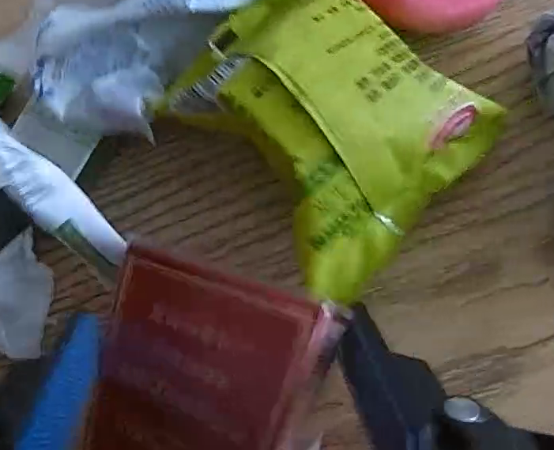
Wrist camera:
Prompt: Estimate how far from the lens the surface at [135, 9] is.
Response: 13.5cm.

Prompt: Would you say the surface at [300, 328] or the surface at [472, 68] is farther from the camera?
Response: The surface at [472, 68].

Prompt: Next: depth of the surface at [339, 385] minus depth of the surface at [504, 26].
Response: -2.4cm.

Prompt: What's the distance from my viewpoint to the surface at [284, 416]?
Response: 9.5cm.

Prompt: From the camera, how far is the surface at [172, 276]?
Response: 10.8cm.

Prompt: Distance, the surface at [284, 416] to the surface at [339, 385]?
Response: 4.0cm.

